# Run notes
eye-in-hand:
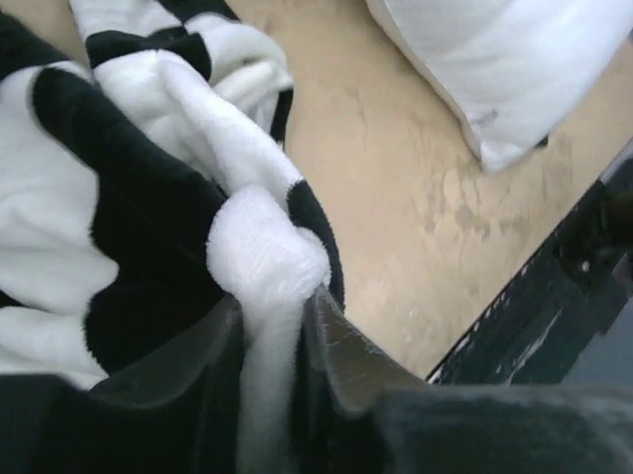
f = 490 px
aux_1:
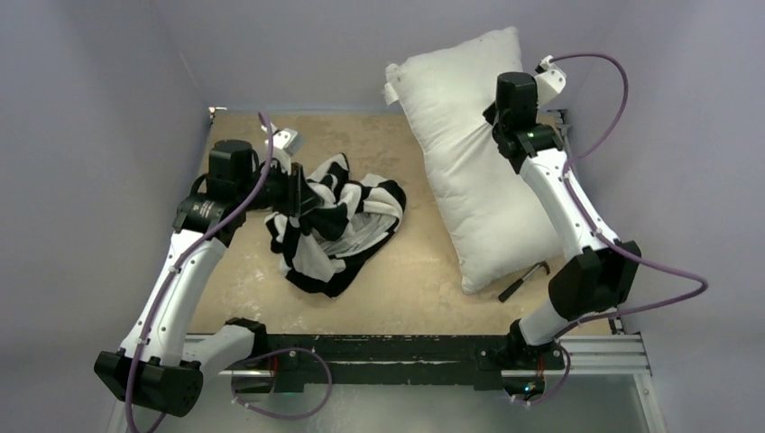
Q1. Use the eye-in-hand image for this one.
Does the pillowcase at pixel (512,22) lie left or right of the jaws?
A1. From what I can see, right.

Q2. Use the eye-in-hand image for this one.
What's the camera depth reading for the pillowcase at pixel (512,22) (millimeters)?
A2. Its depth is about 393 mm.

